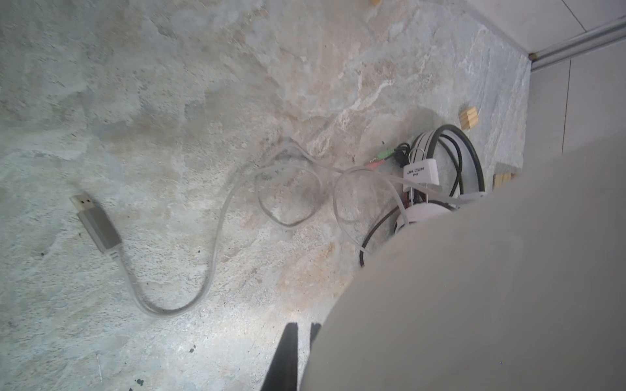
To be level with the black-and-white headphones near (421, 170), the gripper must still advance 222 mm.
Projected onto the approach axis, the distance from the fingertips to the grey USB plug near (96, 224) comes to 98 mm.
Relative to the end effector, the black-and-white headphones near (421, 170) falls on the right.
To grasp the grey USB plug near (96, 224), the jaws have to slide left.
